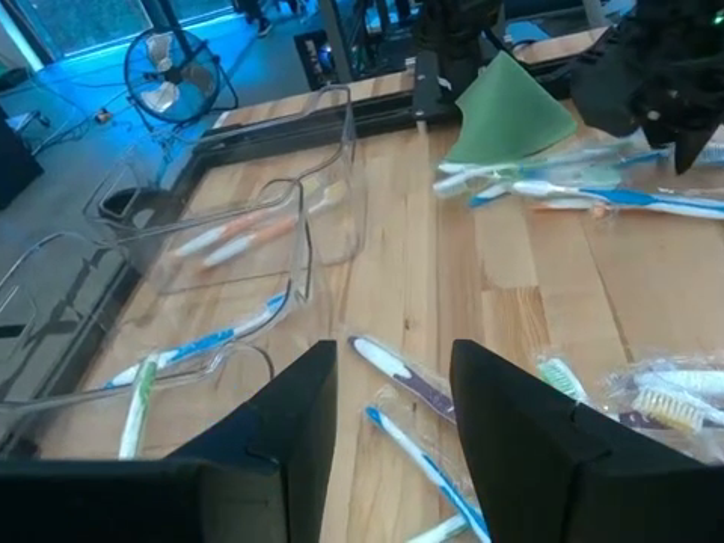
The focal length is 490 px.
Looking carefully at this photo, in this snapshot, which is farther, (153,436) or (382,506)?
(153,436)

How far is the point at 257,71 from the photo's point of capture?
3.374 metres

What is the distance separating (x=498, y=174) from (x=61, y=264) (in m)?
0.421

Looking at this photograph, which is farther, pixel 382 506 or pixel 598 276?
pixel 598 276

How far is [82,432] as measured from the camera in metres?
0.388

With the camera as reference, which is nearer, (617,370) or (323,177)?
(617,370)

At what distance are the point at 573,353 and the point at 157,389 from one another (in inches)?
12.66

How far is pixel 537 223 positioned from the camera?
426mm

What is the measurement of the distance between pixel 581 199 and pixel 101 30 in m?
5.107

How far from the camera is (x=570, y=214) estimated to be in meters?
0.423

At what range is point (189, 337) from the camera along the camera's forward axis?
0.440m

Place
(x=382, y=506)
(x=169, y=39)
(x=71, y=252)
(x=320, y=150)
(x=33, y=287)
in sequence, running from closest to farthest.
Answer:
(x=382, y=506), (x=33, y=287), (x=71, y=252), (x=320, y=150), (x=169, y=39)

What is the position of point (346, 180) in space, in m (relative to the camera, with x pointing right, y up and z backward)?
(-0.018, 0.105, -0.562)

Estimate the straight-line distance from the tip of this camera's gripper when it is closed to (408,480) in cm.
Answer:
21.2

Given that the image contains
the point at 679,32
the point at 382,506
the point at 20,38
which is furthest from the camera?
the point at 20,38

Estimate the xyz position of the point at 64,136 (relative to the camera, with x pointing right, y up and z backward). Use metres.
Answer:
(-2.351, 1.066, -3.811)

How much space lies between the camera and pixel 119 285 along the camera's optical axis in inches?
20.04

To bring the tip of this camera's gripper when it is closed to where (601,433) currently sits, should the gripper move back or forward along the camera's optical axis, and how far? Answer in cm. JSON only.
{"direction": "back", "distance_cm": 4.5}

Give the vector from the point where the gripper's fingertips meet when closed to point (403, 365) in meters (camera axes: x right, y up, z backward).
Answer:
(0.020, -0.047, -0.236)

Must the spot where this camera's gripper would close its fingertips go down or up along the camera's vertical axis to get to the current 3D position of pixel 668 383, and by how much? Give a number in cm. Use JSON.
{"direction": "down", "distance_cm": 4.1}

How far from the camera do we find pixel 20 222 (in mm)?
2931

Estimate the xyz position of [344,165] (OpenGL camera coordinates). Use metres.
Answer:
(-0.021, 0.127, -0.585)

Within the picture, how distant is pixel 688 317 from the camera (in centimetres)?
32.2

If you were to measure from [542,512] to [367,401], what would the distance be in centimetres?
28.1

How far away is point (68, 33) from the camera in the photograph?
171.95 inches

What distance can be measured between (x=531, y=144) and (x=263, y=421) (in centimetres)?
50.2

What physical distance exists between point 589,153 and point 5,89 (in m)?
5.061
